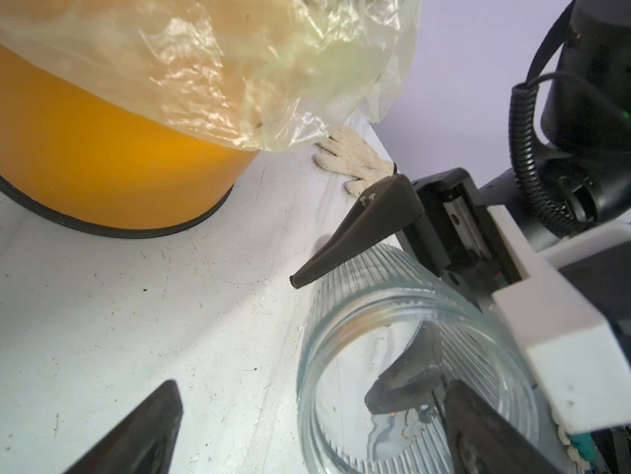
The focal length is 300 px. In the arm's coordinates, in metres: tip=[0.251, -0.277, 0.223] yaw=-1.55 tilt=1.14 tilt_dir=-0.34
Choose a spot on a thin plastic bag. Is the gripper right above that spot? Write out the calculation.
Thin plastic bag: pixel (222, 62)
Going straight down, the gripper lands at: (160, 412)
Offset right in the image: about -0.056 m, ignoring height (the point only appears right of the landing spot because of the viewpoint)
Offset up in the image: about 0.090 m
Image right, in the arm's axes = (cos(yaw), sin(yaw)) = (cos(-1.55), sin(-1.55)) = (0.021, -1.000)
Image up, in the arm's axes = (-sin(yaw), cos(yaw)) = (1.000, 0.021)
Move = offset right * image right + offset up * image up = -0.056 * (0.021, -1.000) + 0.090 * (1.000, 0.021) = (0.089, 0.058) m
New position = tip + move = (0.251, -0.277) + (0.089, 0.058) = (0.340, -0.219) m
Distance to move = sqrt(0.089^2 + 0.058^2) = 0.106 m
Lined up (within 0.02 m)? 0.106 >= 0.02, so no
